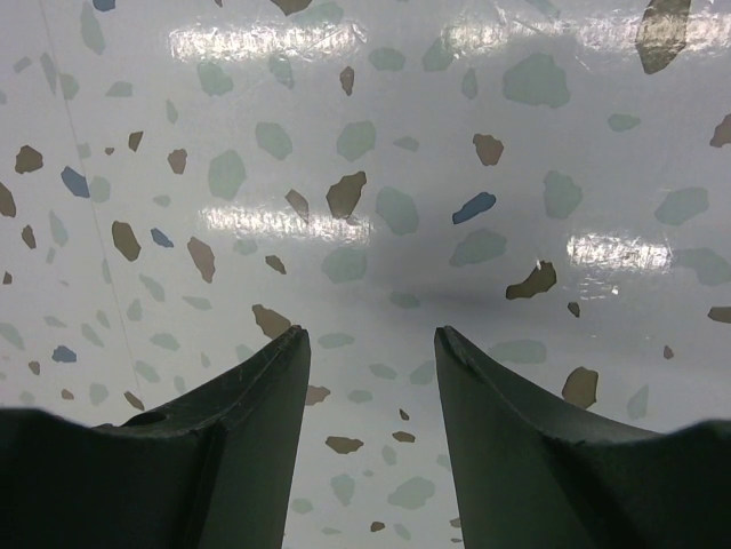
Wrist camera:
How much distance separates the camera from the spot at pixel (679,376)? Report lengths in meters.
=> 0.156 meters
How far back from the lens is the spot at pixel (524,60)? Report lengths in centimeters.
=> 13.2 centimeters
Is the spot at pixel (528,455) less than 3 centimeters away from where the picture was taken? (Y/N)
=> N
